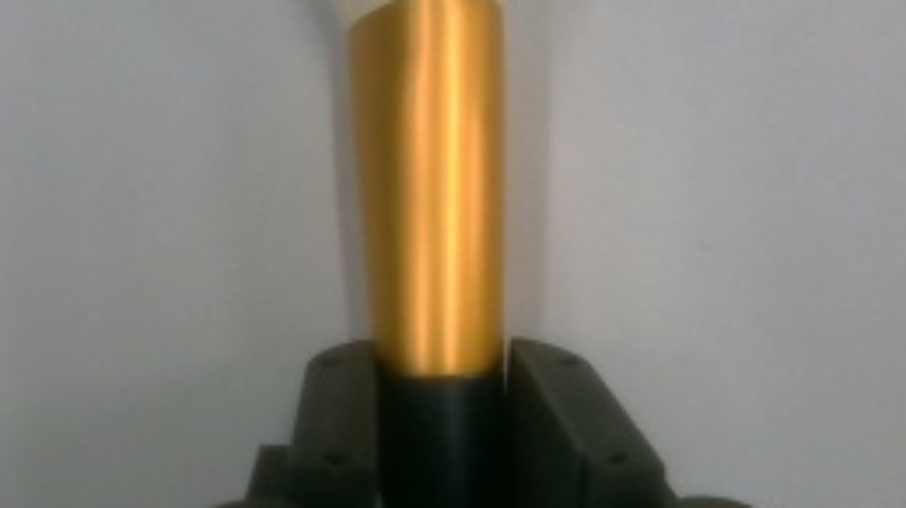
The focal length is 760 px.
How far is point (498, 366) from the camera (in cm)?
9.1
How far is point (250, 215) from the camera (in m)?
0.12
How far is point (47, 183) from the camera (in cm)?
11.4
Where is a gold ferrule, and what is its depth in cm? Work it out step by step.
Pixel: (428, 40)
Edge pixels: (362, 185), (501, 185)
Apparent span = 501 - 362 = 139 px
True span ≈ 1.6 cm
Depth = focal length × true span / apparent span = 760 × 1.6 / 139 = 8.7 cm
